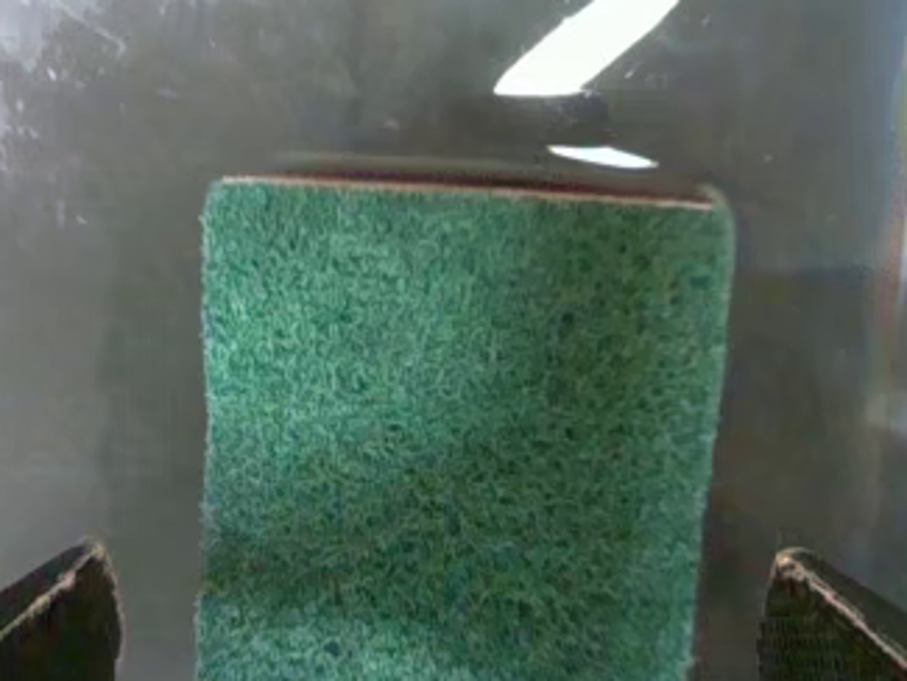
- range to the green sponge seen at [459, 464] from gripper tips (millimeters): 15
